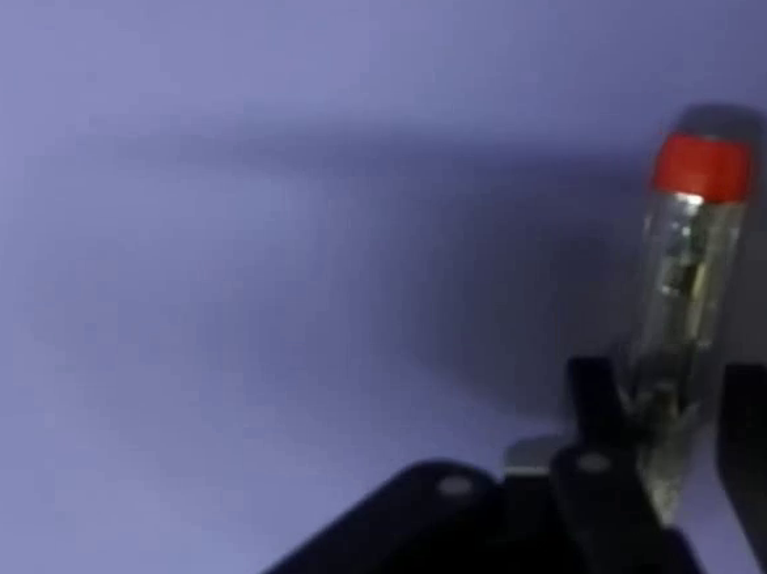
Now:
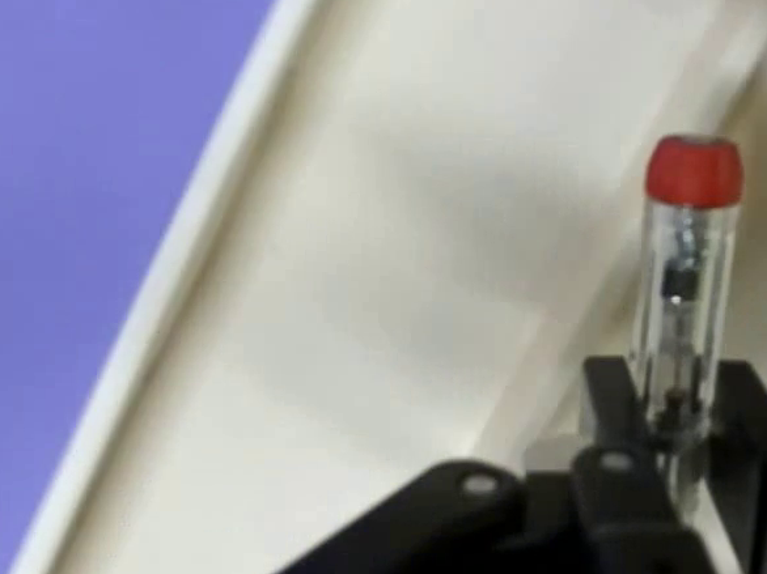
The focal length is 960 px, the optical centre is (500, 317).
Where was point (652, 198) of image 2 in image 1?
moved
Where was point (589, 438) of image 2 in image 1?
on the gripper
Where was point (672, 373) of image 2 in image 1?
moved
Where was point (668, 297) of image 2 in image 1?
moved
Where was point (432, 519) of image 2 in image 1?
on the gripper
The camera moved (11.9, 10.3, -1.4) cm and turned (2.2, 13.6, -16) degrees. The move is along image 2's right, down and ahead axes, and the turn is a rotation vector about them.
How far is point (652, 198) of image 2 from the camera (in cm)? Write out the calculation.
In image 1: it moved, so can't triangulate
Depth by eye: about 15.2 cm
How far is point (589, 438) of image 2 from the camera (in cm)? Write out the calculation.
In image 1: it moves with the camera, so can't triangulate
Depth by eye: about 15.3 cm
